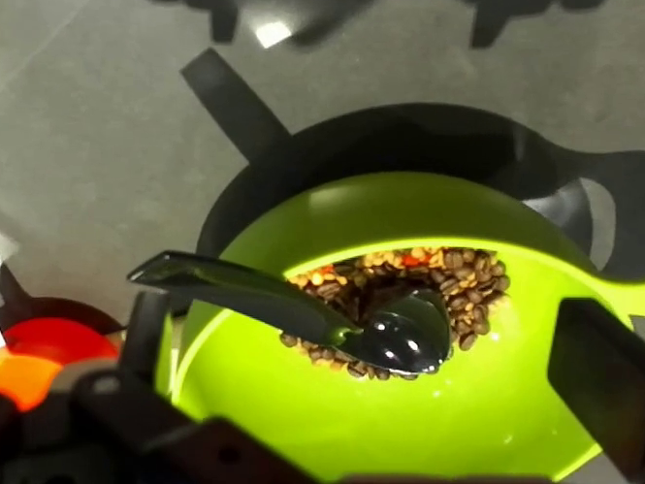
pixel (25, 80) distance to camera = 28 cm
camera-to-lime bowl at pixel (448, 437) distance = 37 cm
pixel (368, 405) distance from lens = 39 cm
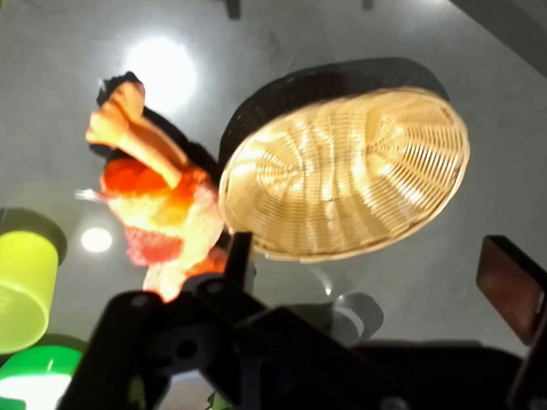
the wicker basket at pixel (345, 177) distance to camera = 41 cm
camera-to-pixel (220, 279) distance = 12 cm
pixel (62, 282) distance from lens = 42 cm
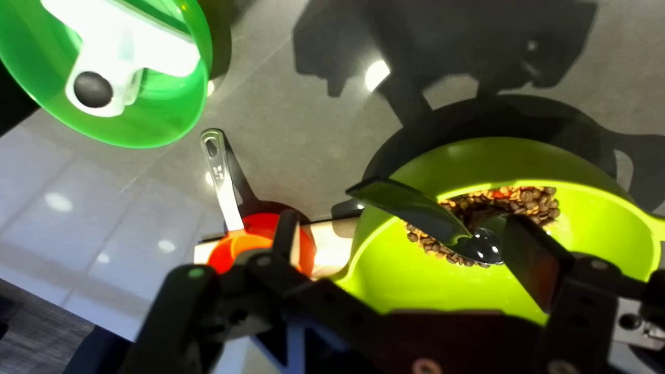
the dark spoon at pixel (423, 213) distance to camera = 21 cm
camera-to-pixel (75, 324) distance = 212 cm
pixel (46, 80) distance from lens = 24 cm
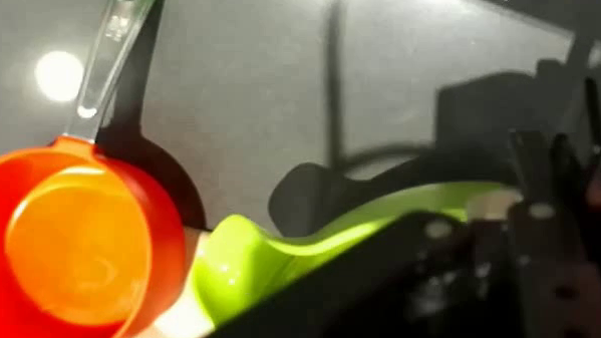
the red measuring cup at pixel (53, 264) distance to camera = 37 cm
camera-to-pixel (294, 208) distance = 34 cm
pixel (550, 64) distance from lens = 29 cm
